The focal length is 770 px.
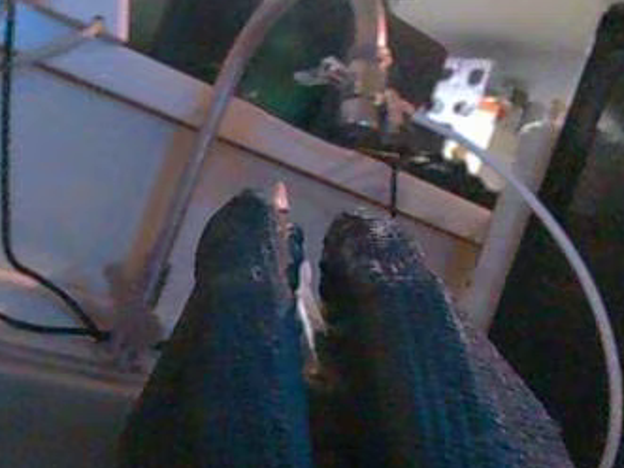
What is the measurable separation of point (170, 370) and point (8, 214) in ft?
1.674

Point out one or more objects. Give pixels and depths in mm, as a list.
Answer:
- curved faucet (227, 87): 579 mm

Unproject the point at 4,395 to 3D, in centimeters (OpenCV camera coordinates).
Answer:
(-21.4, 11.3, 51.0)

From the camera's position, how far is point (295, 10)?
2.210 ft

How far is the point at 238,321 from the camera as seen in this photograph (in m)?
0.069

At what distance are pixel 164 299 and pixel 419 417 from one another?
615 mm

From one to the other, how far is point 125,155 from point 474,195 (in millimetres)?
395

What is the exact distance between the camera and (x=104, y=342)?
595mm

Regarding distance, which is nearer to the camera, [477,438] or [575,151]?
[477,438]

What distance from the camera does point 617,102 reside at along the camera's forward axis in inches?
25.96

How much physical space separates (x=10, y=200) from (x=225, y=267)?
53.7cm

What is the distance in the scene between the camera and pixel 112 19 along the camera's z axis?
536mm

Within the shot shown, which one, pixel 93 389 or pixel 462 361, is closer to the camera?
pixel 462 361

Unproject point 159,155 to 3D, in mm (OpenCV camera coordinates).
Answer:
(-129, -65, 623)

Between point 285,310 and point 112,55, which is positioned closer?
point 285,310

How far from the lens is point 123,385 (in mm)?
569

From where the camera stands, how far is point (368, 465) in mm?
64

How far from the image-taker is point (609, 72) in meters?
0.672
